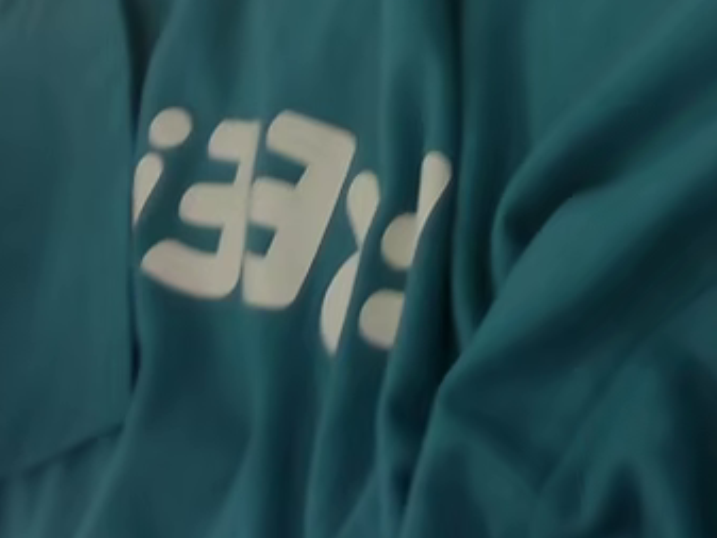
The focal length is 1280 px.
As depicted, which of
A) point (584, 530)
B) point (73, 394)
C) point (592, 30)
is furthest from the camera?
point (73, 394)

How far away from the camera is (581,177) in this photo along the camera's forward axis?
27.4cm

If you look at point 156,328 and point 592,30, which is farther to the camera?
point 156,328

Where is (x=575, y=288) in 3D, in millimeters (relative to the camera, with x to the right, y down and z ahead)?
(44, 4, 256)

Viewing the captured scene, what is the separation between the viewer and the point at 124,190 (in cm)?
42.0

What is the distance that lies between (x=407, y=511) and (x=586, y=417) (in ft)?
0.136

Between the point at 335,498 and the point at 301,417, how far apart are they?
34 millimetres

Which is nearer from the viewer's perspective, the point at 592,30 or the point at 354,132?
the point at 592,30

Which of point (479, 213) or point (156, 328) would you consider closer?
point (479, 213)

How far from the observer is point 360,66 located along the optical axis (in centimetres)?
35.2

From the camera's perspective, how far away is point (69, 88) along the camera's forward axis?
463mm

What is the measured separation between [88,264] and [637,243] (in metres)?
0.224

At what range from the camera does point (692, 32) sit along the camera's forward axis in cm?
26.1

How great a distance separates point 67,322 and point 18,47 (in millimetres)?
126

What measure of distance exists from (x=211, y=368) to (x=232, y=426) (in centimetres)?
2.0

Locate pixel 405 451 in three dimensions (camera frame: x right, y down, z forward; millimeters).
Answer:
(10, 39, 276)

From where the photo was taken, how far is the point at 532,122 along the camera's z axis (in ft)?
0.966

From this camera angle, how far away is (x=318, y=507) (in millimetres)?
307

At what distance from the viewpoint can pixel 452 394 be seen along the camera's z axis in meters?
0.265

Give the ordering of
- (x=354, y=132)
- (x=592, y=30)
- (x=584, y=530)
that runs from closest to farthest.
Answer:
(x=584, y=530), (x=592, y=30), (x=354, y=132)

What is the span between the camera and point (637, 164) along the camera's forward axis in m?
0.265

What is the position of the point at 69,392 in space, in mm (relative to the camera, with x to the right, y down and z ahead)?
(-91, 39, 416)

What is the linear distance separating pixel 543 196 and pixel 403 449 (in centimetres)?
6.2
